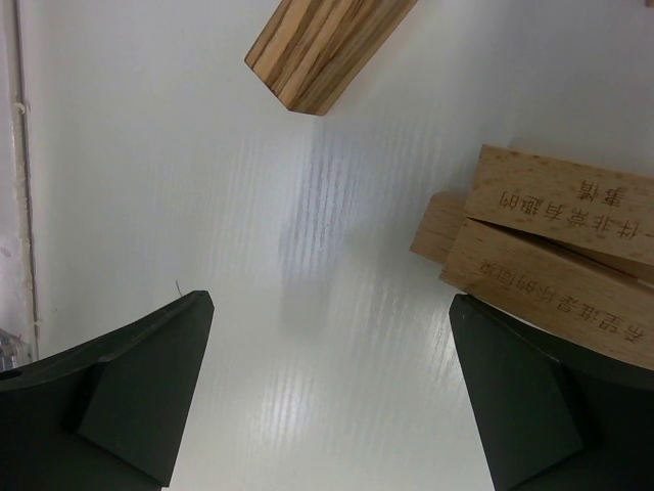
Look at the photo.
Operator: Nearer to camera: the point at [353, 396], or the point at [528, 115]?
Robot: Checking the point at [353, 396] against the point at [528, 115], the one with less depth is the point at [528, 115].
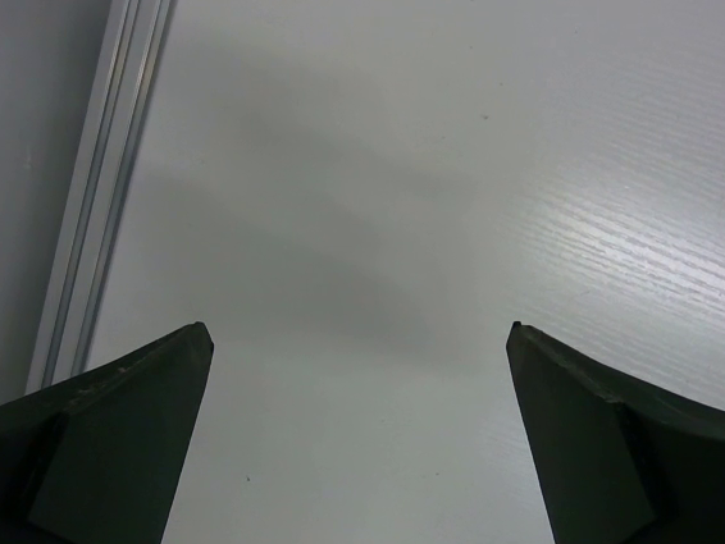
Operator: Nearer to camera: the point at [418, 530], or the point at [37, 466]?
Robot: Checking the point at [418, 530] against the point at [37, 466], the one with less depth is the point at [37, 466].
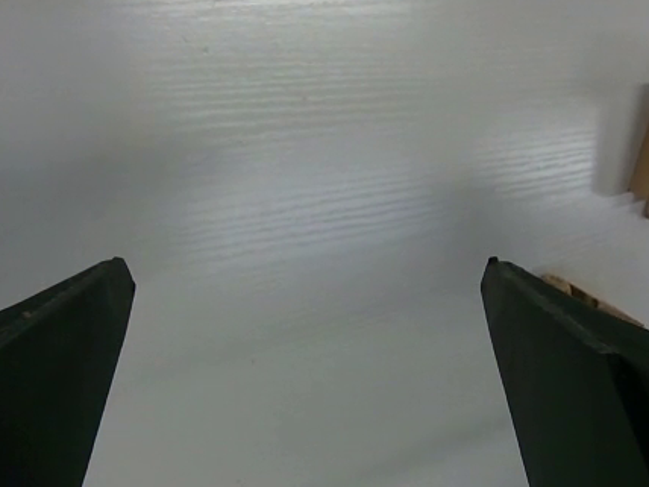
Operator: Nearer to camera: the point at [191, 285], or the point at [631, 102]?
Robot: Checking the point at [191, 285] against the point at [631, 102], the one with less depth is the point at [191, 285].
